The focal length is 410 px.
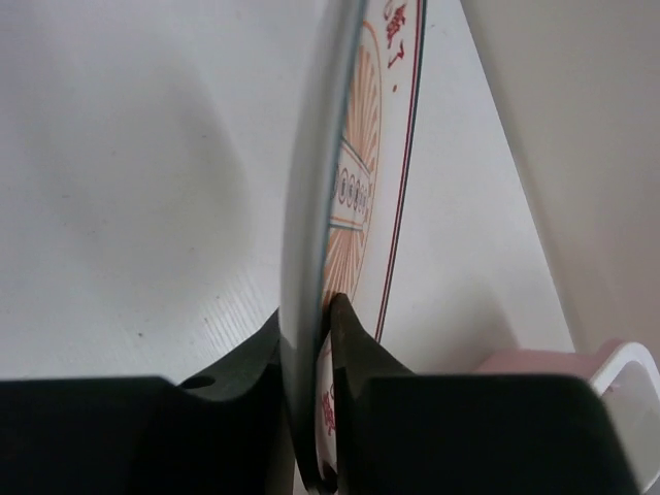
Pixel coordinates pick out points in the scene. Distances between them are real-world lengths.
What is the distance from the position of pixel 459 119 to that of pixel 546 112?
4.13 inches

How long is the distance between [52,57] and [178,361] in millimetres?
235

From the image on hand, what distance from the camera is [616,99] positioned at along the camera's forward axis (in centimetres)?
42.0

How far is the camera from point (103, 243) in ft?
0.951

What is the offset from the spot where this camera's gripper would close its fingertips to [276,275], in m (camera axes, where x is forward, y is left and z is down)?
(0.205, 0.043, 0.003)

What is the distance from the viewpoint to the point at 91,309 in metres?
0.284

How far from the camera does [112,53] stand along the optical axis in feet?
0.980

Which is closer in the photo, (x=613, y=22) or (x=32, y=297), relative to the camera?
(x=32, y=297)

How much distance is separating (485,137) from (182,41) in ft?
1.181

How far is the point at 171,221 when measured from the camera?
1.028ft

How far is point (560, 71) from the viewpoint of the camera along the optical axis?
0.450m

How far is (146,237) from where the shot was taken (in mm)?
304

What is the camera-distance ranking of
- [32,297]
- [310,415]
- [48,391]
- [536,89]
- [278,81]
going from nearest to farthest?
1. [48,391]
2. [310,415]
3. [32,297]
4. [278,81]
5. [536,89]

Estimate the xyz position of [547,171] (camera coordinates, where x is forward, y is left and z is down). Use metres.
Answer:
(0.514, -0.273, -0.100)

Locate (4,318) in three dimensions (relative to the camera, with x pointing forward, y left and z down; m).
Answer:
(0.260, 0.212, 0.044)

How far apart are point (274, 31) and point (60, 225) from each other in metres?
0.243

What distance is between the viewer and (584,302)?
0.555 m

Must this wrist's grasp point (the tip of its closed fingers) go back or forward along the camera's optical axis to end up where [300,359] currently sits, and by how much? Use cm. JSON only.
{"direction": "back", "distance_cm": 5.2}

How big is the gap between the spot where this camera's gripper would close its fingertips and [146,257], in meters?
0.204

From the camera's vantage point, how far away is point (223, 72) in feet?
1.115

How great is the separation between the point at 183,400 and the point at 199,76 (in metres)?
0.342

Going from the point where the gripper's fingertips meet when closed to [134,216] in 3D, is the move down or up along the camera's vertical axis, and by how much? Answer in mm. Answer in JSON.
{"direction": "up", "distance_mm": 45}

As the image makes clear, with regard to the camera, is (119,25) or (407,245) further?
(407,245)

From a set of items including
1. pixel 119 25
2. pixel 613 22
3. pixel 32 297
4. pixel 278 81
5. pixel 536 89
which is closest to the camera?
pixel 32 297

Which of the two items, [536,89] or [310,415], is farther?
[536,89]

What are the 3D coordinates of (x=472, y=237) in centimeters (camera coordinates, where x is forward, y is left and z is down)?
(47.8, -16.6, -1.5)

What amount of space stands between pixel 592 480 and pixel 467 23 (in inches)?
22.95
